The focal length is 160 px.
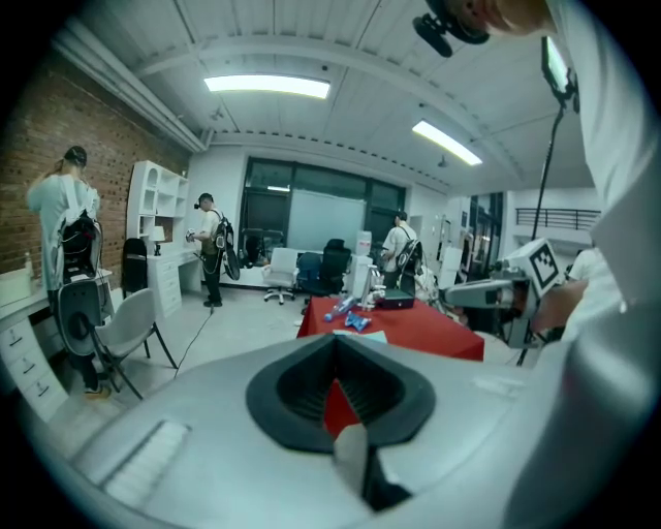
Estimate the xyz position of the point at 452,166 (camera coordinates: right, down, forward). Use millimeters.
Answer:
(2464, -1852, 2426)

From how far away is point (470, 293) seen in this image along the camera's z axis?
176mm

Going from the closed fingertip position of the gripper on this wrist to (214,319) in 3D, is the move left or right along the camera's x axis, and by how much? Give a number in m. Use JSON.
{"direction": "left", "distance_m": 1.469}

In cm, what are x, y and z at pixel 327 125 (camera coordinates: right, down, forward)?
(-5.8, -207.4, 200.8)

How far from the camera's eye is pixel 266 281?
2.340 meters

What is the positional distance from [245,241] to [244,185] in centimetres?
109.4

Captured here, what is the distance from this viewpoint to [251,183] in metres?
2.722

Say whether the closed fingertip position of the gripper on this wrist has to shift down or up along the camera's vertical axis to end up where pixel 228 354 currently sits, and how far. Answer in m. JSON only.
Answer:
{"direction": "down", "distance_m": 0.852}

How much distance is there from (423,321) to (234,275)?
85.92 inches

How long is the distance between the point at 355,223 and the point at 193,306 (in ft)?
10.810

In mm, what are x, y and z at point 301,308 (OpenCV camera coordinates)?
(-475, 787, 2329)

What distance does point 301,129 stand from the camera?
84.69 inches

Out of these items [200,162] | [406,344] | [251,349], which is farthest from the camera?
[200,162]

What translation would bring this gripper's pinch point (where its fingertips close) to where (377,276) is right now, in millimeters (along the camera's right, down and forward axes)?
(234, 45, 690)

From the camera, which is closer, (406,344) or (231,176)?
(406,344)

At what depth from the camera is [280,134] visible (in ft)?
7.542

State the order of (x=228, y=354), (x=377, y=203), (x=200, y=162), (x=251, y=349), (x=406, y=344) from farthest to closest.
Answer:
(x=377, y=203), (x=200, y=162), (x=251, y=349), (x=228, y=354), (x=406, y=344)

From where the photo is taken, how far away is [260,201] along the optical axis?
2.847m

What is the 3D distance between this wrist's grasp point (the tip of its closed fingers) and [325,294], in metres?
1.979

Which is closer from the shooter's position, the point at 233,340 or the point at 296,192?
the point at 233,340

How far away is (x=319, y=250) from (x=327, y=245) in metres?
0.717

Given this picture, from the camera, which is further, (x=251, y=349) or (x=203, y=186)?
(x=203, y=186)

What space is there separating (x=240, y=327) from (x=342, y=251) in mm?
1736

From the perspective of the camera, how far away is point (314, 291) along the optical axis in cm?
203.4

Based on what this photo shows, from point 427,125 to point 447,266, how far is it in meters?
3.059

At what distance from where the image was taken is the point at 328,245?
250.4cm

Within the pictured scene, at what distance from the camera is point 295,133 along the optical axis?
228.2 cm
